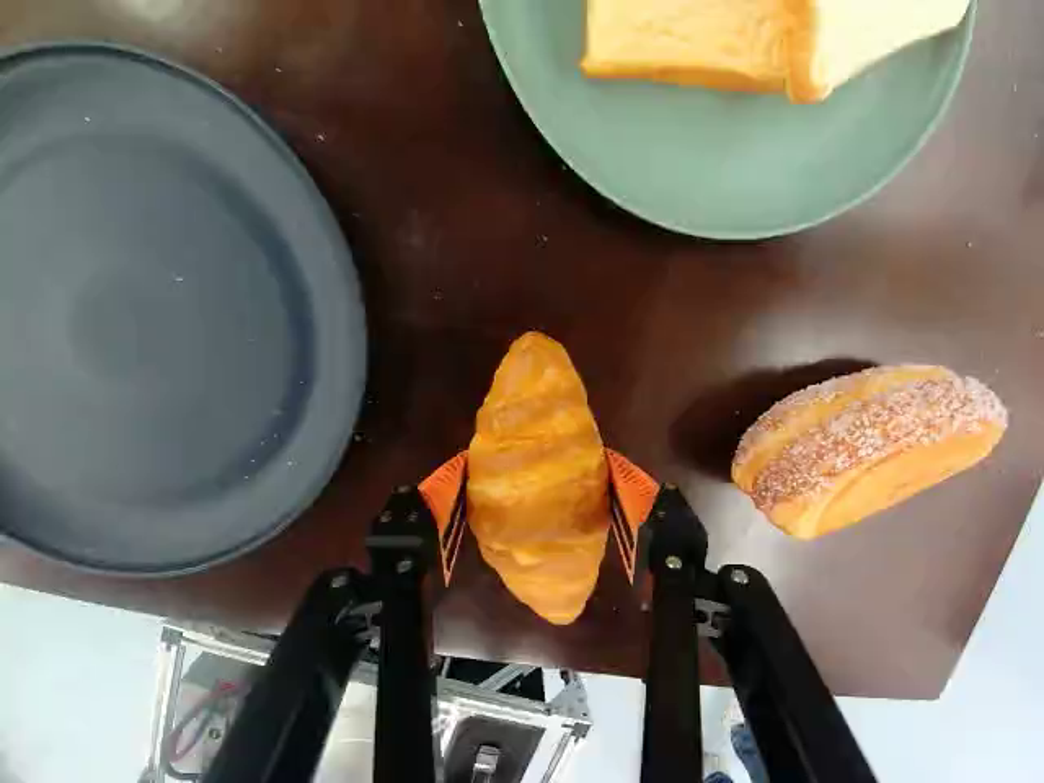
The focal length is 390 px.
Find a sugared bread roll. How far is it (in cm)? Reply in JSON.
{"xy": [873, 449], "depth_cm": 17.9}
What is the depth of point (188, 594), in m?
0.224
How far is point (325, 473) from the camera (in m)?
0.202
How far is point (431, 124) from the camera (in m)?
0.189
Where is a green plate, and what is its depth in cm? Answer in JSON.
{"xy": [718, 181], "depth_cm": 19.9}
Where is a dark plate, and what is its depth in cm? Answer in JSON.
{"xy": [155, 312], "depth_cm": 19.1}
